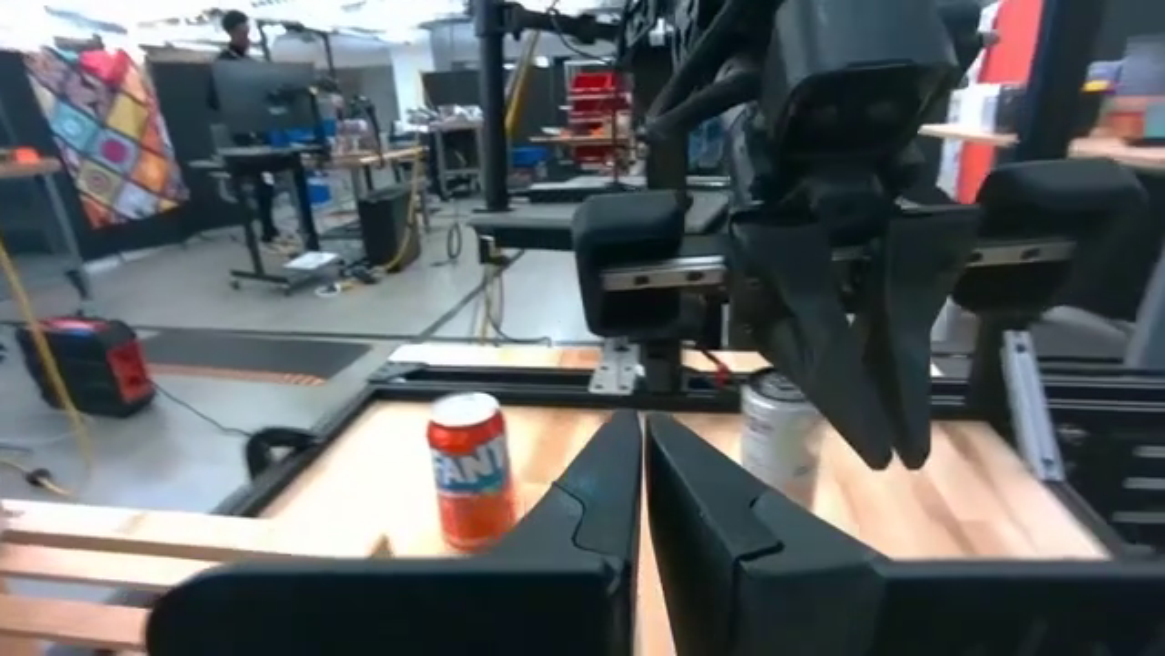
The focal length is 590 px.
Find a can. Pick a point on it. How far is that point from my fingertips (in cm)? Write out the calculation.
Where the fingertips would meet: pixel (642, 436), depth ≈ 11.0 cm
Can: pixel (466, 421), depth ≈ 45.6 cm
Forward = object depth - fingertip depth = 45.6 - 11.0 = 34.6 cm
Right of the fingertips ≈ -10.3 cm
Down from the fingertips ≈ 4.9 cm
Distance = sqrt(forward^2 + right^2 + down^2) = sqrt(34.6^2 + (-10.3)^2 + 4.9^2) = 36.4 cm
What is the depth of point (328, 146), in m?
4.17
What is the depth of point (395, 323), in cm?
342.9
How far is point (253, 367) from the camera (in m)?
2.92
